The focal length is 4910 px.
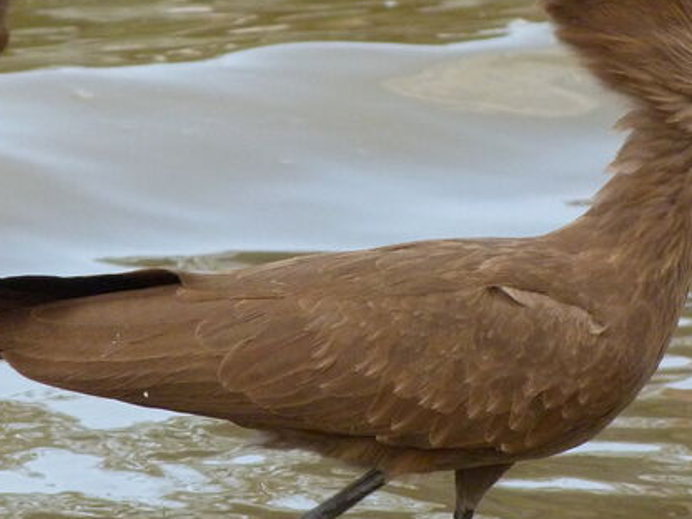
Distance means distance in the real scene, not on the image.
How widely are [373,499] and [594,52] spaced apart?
2409 mm

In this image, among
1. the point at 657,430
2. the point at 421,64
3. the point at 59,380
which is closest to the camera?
the point at 59,380

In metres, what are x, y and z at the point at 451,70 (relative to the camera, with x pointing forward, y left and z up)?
(21.59, -0.46, 0.83)

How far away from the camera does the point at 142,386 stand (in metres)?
11.6

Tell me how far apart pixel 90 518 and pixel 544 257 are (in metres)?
2.04

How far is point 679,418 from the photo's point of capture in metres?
15.1

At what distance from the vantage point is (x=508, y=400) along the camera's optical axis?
11410 mm

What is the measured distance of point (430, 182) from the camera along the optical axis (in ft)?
64.9

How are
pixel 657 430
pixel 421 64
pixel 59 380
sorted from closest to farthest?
pixel 59 380 → pixel 657 430 → pixel 421 64

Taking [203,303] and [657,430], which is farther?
[657,430]

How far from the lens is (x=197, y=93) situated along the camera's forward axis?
2055 cm

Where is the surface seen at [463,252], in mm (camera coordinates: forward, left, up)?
(11976, -286, 18)

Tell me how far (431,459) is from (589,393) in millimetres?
488

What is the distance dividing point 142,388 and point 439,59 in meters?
10.2

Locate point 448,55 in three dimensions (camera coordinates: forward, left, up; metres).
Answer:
(21.76, -0.45, 0.90)

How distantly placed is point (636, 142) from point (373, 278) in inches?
30.5

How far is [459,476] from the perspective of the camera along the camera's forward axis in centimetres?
1205

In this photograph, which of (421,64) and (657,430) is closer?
(657,430)

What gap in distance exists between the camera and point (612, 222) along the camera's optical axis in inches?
471

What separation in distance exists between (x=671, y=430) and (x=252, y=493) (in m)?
1.57

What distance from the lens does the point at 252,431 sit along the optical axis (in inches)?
483

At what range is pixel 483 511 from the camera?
13.8 m
